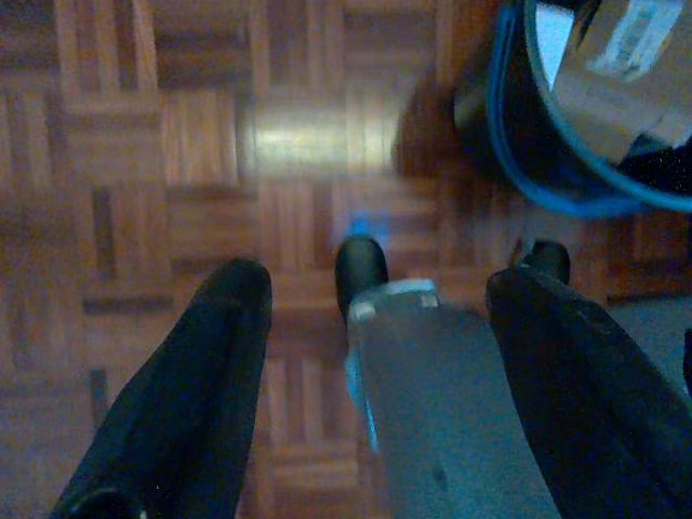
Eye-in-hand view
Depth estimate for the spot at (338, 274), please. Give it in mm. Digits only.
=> 608
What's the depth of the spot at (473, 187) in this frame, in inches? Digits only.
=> 24.2
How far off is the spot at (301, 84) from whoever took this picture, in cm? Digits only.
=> 59.4
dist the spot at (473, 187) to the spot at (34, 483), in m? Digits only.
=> 0.749
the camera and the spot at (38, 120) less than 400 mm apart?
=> No
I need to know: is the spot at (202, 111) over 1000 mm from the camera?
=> No
